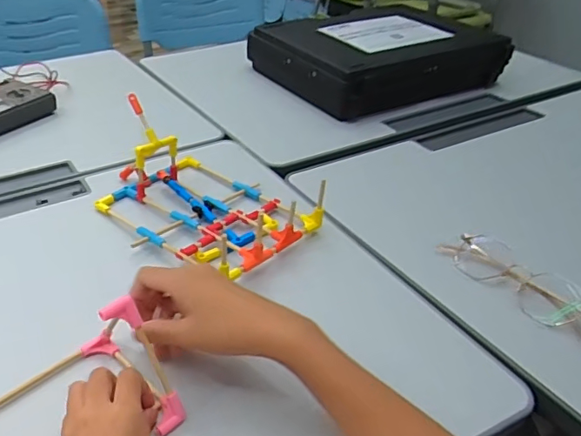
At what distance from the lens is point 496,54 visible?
94.4 centimetres

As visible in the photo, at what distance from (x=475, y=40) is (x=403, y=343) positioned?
65.8cm

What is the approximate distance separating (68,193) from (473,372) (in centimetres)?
48.0

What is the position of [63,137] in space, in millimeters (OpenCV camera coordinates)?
(-346, -124, 745)

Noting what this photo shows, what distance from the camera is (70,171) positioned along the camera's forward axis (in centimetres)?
64.9

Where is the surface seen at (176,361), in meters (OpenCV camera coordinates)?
(-0.097, 0.122, 0.420)

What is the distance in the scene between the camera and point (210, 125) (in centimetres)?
77.5

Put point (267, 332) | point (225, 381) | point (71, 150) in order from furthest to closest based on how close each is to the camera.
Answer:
1. point (71, 150)
2. point (225, 381)
3. point (267, 332)

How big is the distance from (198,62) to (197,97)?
7.0cm

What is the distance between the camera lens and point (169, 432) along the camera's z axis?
36.3 cm

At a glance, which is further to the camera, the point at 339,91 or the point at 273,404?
the point at 339,91

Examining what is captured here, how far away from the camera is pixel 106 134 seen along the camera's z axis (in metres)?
0.769

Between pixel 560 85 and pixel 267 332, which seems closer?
pixel 267 332

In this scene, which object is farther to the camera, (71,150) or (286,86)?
(286,86)

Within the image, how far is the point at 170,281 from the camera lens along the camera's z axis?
0.390 meters

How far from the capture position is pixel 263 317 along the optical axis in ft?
1.211

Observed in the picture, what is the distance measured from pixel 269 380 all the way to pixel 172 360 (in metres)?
0.082

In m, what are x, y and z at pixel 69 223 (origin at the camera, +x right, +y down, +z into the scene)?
(-0.257, 0.005, 0.564)

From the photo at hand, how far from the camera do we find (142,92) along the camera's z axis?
2.873 feet

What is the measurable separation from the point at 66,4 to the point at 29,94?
2.354 feet

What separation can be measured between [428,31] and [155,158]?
58.7 centimetres

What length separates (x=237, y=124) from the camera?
987 mm

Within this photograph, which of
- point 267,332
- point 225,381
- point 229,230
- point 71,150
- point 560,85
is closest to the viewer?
point 267,332
